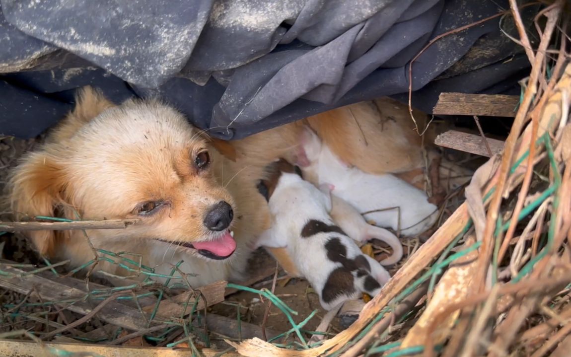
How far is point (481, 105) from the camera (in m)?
0.46
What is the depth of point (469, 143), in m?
0.45
